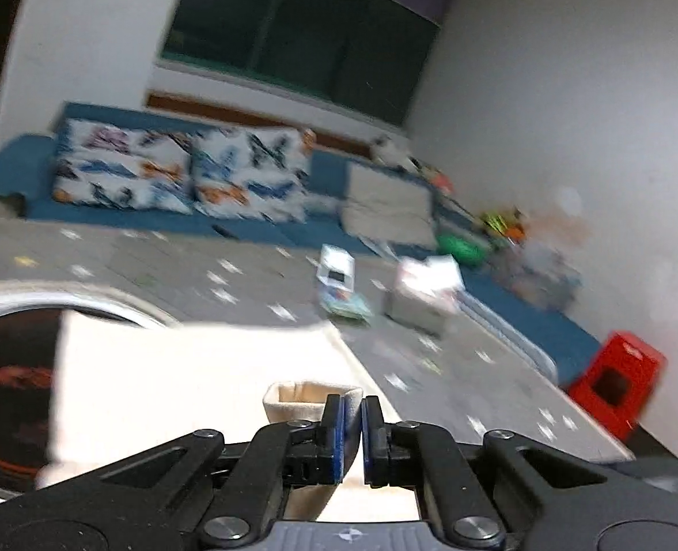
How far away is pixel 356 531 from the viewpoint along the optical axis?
0.193 feet

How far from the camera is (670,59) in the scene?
1.595 meters

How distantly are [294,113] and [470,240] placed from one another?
1.405 metres

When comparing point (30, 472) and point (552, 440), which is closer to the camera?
point (30, 472)

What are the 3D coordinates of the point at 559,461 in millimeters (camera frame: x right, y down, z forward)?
(48, 40, 78)

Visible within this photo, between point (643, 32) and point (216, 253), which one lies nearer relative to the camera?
point (216, 253)

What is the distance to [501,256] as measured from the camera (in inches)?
88.39

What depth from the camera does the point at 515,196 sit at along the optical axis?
2.492 meters

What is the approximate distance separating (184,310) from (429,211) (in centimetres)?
239.8

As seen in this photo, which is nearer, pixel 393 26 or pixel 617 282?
pixel 617 282

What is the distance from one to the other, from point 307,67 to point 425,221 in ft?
4.739

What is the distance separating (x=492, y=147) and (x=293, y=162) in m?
1.387

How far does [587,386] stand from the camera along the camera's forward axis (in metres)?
1.629

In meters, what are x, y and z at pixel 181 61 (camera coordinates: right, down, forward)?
(-1.017, -1.386, 2.393)

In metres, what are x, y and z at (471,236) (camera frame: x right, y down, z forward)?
(0.793, -0.243, 2.490)

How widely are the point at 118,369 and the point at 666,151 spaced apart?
95.08 inches

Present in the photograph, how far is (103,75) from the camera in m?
1.702

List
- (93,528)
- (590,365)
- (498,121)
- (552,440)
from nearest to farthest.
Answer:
(93,528) < (552,440) < (590,365) < (498,121)

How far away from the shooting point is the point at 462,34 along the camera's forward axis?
2927mm

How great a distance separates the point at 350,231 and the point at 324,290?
5.871 feet

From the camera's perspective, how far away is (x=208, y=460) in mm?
83

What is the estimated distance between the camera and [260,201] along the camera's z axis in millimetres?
2060

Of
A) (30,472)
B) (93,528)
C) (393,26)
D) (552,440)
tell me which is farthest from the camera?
(393,26)
